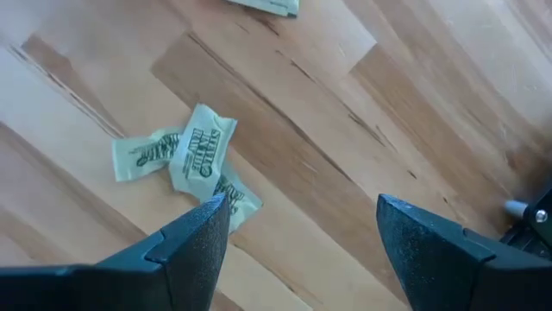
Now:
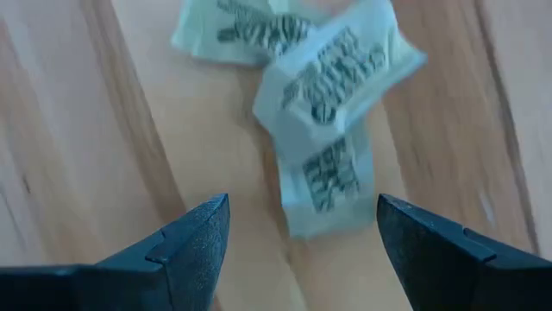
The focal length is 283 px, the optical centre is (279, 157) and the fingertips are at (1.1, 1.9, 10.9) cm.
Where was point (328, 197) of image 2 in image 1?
[232, 205]
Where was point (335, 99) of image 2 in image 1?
[207, 162]
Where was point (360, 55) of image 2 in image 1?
[208, 137]
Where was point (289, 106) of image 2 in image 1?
[188, 177]
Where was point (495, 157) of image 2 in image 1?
[298, 143]
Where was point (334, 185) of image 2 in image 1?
[230, 199]
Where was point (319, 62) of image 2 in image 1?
[190, 151]
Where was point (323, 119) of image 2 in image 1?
[207, 174]
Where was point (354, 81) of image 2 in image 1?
[212, 150]
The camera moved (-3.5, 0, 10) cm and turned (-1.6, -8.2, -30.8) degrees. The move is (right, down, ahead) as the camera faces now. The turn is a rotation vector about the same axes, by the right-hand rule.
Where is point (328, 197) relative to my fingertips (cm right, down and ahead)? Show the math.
Match in image 1: (232, 205)
Lens distortion: small
Corrected for the turn = (232, 205) rotated by (1.6, 8.2, 30.8) degrees = (256, 177)
Disparity in x = 256 - 328 = -72 px
Pixels from centre = 256 - 279 = -23 px
Depth = (focal length × move right - pixels from centre × move ahead) / disparity = (283 × (-3.5) - (-23) × 10) / (-72) = (-990.5 - (-230)) / (-72) = -760.5 / (-72) = 10.6 cm
Right of the camera = (x - centre x) × depth / focal length = (328 - 279) × 10.6 / 283 = 1.8 cm
Down from the camera = (y - centre y) × depth / focal length = (197 - 157) × 10.6 / 283 = 1.5 cm
Offset = (right, down, depth) - fingertips = (1.8, 1.5, 10.6) - (1.1, 1.9, 10.9) = (0.7, -0.4, -0.3) cm
Is that point where the fingertips would close? yes
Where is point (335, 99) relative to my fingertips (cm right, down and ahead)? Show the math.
Match in image 1: (207, 162)
Lens distortion: small
Corrected for the turn = (207, 162) rotated by (1.6, 8.2, 30.8) degrees = (256, 128)
Disparity in x = 256 - 335 = -79 px
Pixels from centre = 256 - 279 = -23 px
Depth = (focal length × move right - pixels from centre × move ahead) / disparity = (283 × (-3.5) - (-23) × 10) / (-79) = (-990.5 - (-230)) / (-79) = -760.5 / (-79) = 9.6 cm
Right of the camera = (x - centre x) × depth / focal length = (335 - 279) × 9.6 / 283 = 1.9 cm
Down from the camera = (y - centre y) × depth / focal length = (99 - 157) × 9.6 / 283 = -2.0 cm
Offset = (right, down, depth) - fingertips = (1.9, -2.0, 9.6) - (1.1, 1.9, 10.9) = (0.8, -3.9, -1.3) cm
Is that point where the fingertips would close? no
